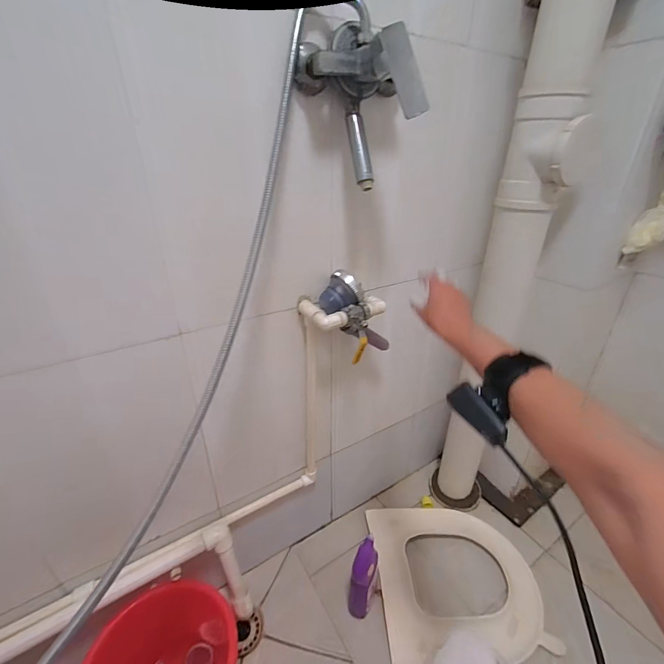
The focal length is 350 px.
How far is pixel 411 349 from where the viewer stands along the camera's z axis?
98.0 centimetres

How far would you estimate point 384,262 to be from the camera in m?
0.762

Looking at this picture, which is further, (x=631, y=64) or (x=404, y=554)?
(x=404, y=554)

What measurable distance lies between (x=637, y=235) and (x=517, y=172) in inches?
13.10

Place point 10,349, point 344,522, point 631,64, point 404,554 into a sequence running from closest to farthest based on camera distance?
1. point 631,64
2. point 10,349
3. point 404,554
4. point 344,522

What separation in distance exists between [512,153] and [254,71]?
0.504 m

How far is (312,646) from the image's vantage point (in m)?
0.799

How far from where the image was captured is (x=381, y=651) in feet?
2.541

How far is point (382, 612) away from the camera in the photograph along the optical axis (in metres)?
0.834

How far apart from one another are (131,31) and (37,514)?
0.858 metres

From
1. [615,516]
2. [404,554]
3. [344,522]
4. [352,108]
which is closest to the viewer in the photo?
[615,516]

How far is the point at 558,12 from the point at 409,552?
1.195m

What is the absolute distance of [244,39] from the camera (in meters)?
0.512

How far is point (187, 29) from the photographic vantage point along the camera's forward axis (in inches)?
18.35

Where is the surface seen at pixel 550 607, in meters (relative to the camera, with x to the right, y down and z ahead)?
(0.534, 0.674, 0.848)

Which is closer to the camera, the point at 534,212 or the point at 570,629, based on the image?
the point at 534,212

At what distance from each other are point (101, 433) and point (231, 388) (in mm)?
228

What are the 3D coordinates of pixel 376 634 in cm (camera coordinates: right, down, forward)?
(10.3, 70.0, 80.2)

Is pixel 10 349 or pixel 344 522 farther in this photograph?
pixel 344 522

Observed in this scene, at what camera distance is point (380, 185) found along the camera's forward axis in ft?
2.285

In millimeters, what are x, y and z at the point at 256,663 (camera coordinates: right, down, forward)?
(-169, 738, 773)

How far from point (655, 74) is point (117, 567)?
3.611 feet

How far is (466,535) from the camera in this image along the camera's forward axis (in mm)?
991
